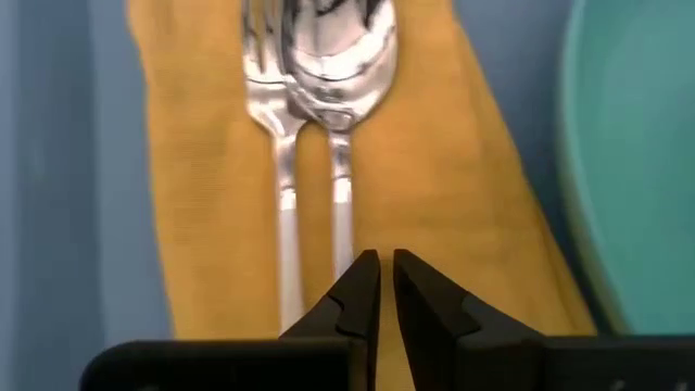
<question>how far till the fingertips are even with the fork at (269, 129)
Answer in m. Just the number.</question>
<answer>0.014</answer>
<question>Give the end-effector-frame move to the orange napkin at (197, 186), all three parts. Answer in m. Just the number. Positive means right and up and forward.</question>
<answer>[-0.058, 0.022, 0.008]</answer>
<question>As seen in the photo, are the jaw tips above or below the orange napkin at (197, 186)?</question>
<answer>below</answer>
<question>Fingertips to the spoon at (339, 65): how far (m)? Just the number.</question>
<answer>0.062</answer>
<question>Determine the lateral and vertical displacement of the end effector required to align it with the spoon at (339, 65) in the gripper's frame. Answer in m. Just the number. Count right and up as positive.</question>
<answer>[-0.014, 0.057]</answer>
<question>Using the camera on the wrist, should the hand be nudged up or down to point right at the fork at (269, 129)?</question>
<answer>up</answer>
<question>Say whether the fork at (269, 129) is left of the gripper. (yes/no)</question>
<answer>yes</answer>
